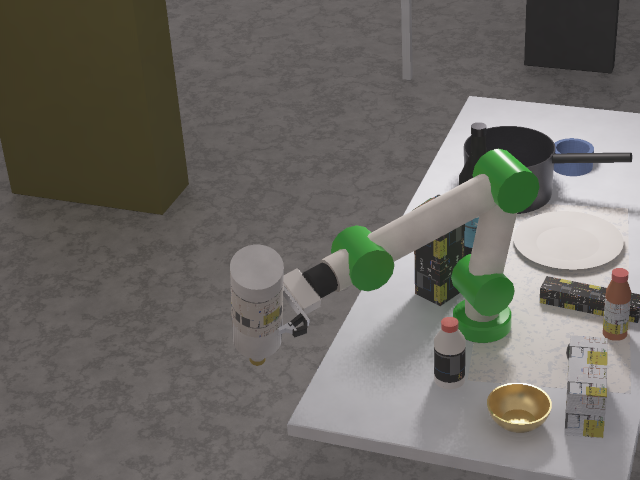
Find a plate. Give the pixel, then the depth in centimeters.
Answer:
[568, 240], 263.1 centimeters

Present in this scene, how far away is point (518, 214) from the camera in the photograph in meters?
2.737

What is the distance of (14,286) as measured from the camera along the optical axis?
3.873 m

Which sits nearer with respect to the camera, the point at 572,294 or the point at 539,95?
the point at 572,294

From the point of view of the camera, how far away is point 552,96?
477.2cm

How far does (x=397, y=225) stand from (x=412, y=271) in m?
0.361

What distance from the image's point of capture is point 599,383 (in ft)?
6.882

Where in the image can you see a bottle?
(256,301)

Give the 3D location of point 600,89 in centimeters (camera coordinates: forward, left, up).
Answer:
(480.0, -107.2, 57.5)

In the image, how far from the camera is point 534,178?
2.210 metres

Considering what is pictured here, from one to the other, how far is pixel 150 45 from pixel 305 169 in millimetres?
761

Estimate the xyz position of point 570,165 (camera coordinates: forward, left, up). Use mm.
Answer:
(2849, -568, 169)

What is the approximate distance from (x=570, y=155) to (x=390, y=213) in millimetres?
1453

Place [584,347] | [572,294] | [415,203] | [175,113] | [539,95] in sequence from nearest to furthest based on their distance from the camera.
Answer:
[584,347], [572,294], [415,203], [175,113], [539,95]

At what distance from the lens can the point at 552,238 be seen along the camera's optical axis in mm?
2641

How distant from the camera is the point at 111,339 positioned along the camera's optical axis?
361.4 centimetres

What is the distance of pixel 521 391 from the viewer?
86.15 inches

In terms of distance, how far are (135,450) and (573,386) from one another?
145.6cm

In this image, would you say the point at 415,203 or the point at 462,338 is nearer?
the point at 462,338
